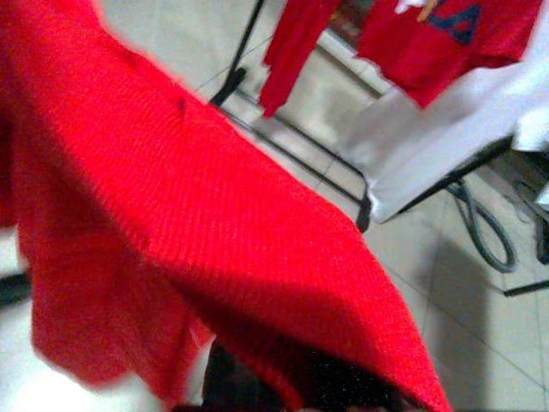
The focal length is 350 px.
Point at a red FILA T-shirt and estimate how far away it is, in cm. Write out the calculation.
Pixel: (466, 34)
Edge pixels: (358, 53), (521, 53)
Size in the image = 521 - 358 = 163 px
Actual size ~ 37.5 cm
Depth = focal length * actual size / size in the image = 350 * 37.5 / 163 = 80.5 cm
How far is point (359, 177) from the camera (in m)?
1.20
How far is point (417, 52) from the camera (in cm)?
80.8
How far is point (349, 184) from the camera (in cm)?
115.8
